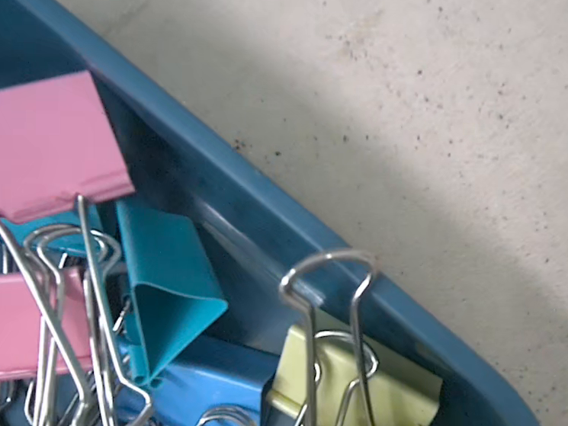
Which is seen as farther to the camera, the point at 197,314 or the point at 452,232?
the point at 452,232

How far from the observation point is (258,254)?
7.53 inches

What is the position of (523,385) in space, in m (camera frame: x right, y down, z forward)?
(0.085, 0.057, 0.165)

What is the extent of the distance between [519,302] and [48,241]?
0.15 m

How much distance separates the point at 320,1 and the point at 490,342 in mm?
132

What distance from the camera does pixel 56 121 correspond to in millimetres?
169

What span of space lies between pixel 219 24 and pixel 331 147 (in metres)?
0.06

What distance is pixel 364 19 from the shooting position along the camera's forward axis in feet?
0.65

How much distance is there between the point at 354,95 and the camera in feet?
0.64

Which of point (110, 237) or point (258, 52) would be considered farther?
point (258, 52)

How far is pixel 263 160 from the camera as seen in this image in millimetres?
199

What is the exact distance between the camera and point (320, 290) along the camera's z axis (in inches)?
6.88

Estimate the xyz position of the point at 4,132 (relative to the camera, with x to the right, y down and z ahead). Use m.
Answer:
(-0.075, -0.019, 0.169)

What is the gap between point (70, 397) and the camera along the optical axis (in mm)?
178

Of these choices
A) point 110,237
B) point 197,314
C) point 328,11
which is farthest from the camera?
point 328,11

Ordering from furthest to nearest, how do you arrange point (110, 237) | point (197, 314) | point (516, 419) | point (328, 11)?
point (328, 11), point (110, 237), point (197, 314), point (516, 419)

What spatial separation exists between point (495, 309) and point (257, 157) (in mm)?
101

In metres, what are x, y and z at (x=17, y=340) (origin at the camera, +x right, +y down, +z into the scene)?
(-0.077, 0.037, 0.171)

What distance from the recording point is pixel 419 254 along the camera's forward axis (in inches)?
7.11

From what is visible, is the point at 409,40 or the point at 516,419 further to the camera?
the point at 409,40

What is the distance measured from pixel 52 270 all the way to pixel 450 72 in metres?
0.14

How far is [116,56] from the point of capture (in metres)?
0.14
